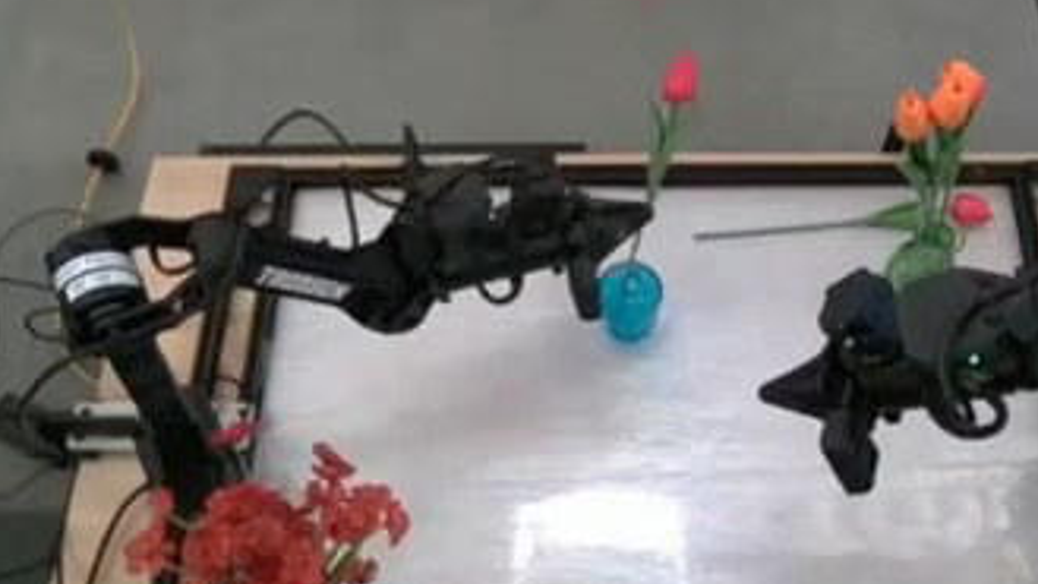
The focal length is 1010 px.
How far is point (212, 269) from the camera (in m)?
0.722
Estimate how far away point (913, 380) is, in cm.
68.8
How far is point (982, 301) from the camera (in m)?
0.598
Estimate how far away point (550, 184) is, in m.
0.870
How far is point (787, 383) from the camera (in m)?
0.769
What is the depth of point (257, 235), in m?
0.769
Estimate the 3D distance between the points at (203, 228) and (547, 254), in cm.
29.8
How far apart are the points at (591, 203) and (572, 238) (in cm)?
4.9
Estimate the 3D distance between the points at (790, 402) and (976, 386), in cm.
14.1
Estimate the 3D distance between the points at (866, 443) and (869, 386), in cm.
4.9
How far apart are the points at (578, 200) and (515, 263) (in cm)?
8.3
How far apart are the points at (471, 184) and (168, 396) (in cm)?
30.7
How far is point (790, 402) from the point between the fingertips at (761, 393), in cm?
3.2
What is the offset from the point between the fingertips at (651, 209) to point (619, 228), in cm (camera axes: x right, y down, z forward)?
-3.0, 1.9, -1.4
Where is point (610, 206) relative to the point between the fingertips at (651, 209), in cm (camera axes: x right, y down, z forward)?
-3.9, -0.2, -1.2
